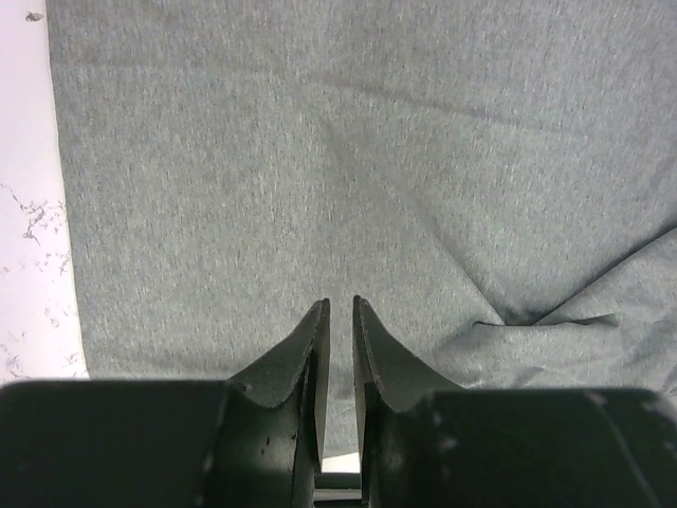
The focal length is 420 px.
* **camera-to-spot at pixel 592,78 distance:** 284 mm.
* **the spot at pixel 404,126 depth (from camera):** 279 mm.
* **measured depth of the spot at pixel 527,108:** 285 mm.
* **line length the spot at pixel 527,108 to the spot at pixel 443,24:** 81 mm.
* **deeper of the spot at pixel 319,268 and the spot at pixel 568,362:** The spot at pixel 568,362.
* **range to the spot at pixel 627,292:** 338 mm.
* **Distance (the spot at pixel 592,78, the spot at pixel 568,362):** 226 mm.
